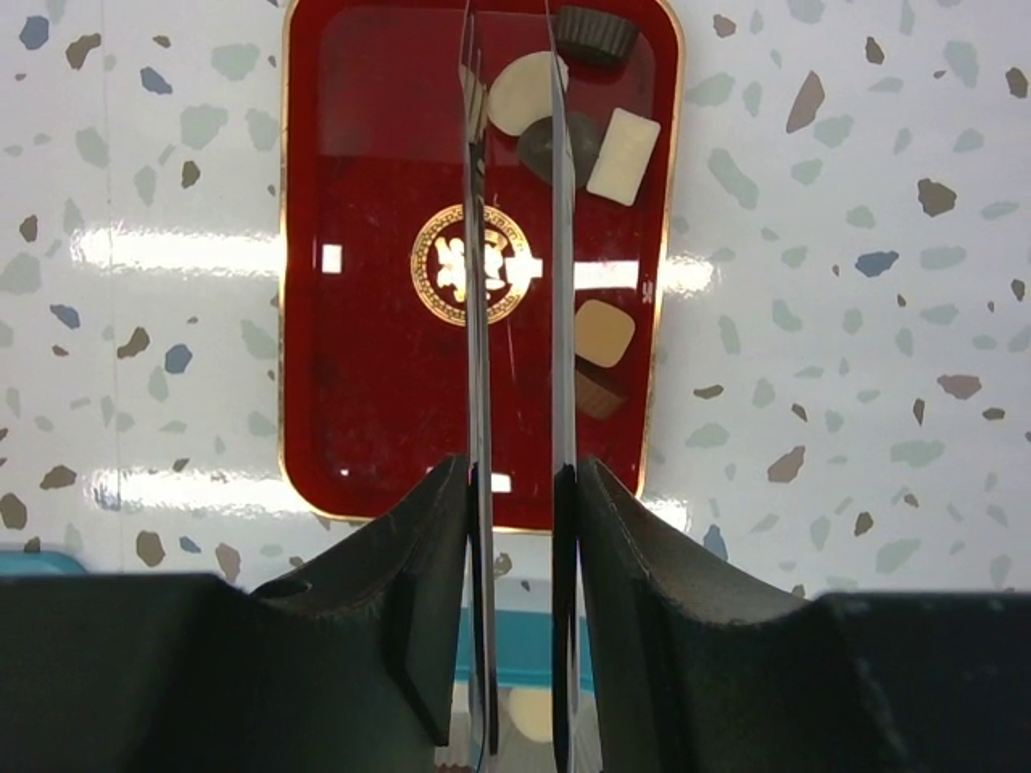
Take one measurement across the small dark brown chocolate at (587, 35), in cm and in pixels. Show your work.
Real size ≈ 3.4 cm
Edge pixels: (554, 25), (631, 48)
Size in pixels = sqrt((631 - 554)^2 + (48 - 25)^2) = 80 px
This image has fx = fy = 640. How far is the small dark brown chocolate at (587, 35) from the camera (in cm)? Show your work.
Depth = focal length * real size / size in pixels = 640 * 3.4 / 80 = 27.2 cm
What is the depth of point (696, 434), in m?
0.305
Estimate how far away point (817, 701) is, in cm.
3.4
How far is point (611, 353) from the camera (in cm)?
28.7
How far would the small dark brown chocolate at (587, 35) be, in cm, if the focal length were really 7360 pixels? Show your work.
Depth = focal length * real size / size in pixels = 7360 * 3.4 / 80 = 312.8 cm
